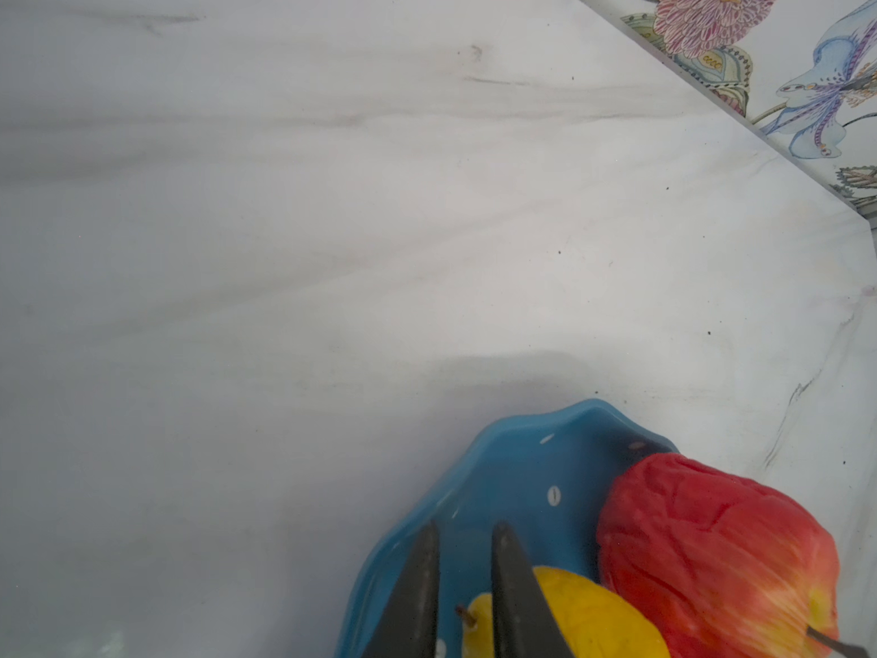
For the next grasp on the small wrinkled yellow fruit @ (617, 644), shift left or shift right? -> right
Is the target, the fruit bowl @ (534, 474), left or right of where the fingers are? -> right
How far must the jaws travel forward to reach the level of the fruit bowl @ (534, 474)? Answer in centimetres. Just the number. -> 4.4
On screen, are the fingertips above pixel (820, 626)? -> yes
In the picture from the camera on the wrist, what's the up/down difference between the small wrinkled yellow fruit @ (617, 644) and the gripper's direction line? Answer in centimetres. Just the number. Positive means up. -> -2.1
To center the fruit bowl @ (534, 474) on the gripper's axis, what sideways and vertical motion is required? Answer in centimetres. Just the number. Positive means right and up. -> 2.6, -2.4
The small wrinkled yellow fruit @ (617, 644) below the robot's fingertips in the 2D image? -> yes
